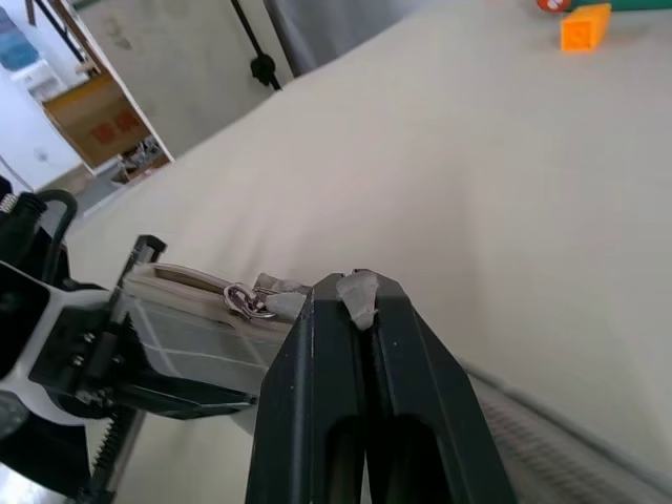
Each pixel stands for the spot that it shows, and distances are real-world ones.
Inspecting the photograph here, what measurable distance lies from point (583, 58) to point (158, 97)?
35.30 inches

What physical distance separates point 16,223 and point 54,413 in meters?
0.081

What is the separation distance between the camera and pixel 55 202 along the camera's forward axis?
180mm

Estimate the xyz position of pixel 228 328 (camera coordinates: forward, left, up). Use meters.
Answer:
(0.117, 0.029, -0.021)

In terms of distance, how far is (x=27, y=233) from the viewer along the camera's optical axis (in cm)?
16.7

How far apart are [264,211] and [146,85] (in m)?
0.735

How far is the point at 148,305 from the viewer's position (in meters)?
0.120

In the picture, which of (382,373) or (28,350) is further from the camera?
(28,350)

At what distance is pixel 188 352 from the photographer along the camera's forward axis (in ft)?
0.419

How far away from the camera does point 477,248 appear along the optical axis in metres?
0.272

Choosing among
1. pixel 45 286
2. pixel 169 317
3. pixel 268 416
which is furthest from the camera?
pixel 45 286

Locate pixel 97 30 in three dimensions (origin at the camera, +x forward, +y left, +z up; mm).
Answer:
(881, 504, 482)

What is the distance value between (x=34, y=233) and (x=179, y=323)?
96 mm

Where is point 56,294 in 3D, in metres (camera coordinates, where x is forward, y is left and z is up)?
(0.171, 0.115, -0.017)

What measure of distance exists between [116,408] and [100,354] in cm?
2.8

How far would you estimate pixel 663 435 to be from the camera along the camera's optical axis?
0.517 ft

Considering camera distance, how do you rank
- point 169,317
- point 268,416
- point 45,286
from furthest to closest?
point 45,286 → point 169,317 → point 268,416

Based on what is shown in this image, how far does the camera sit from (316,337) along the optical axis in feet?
0.223

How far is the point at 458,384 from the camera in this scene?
64 millimetres

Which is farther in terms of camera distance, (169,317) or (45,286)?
(45,286)

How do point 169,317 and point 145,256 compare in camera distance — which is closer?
point 169,317

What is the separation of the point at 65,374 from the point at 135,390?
0.028 metres

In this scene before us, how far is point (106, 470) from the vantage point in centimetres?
17.1
